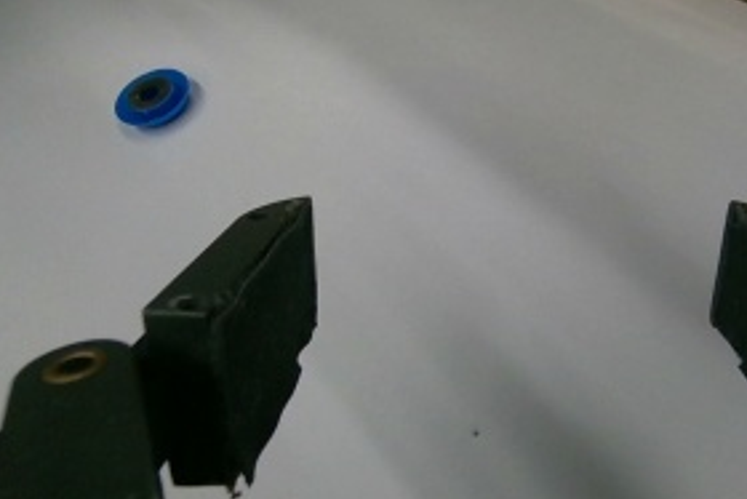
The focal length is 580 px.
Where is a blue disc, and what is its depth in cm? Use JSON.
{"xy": [153, 97], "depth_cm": 22.7}
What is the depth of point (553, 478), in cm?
14.3
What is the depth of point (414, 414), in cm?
15.6
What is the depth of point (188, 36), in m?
0.256
